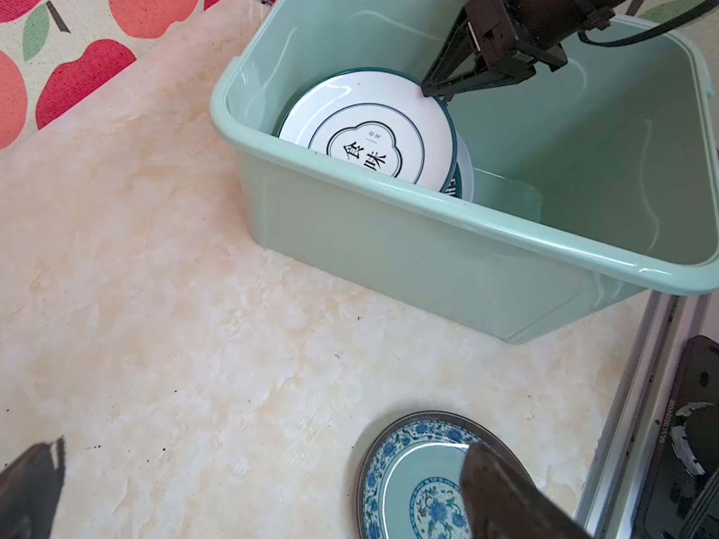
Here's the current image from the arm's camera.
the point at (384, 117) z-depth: 43 cm.
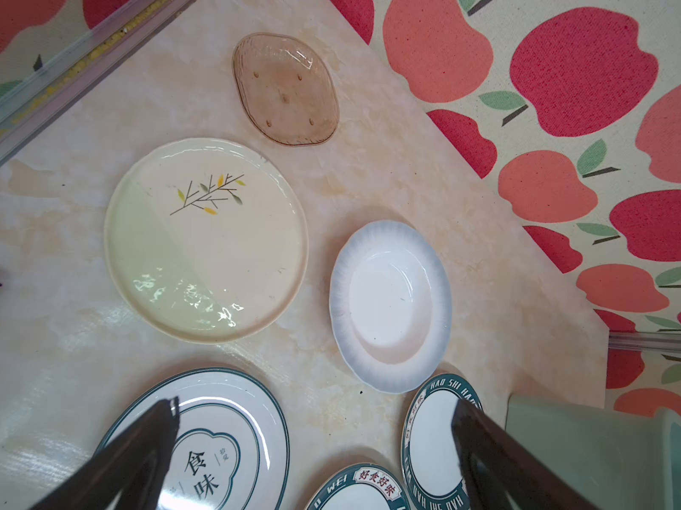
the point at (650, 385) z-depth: 77 cm.
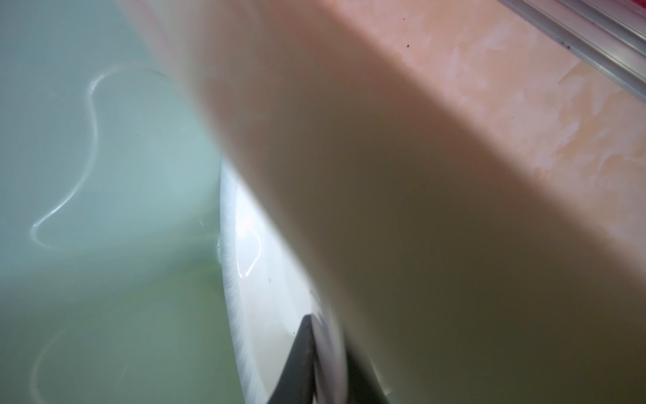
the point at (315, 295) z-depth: 8 cm.
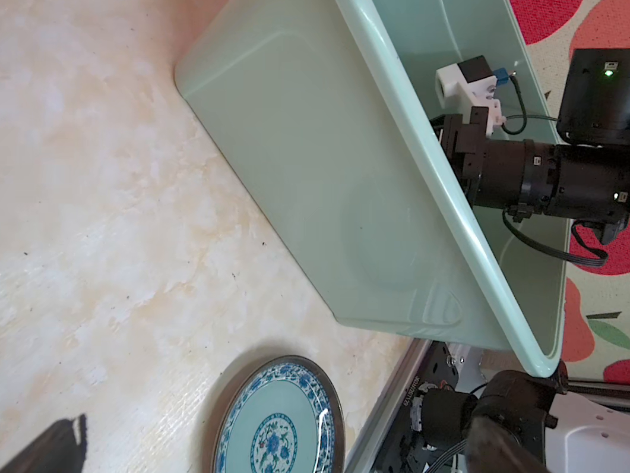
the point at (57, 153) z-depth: 25 cm.
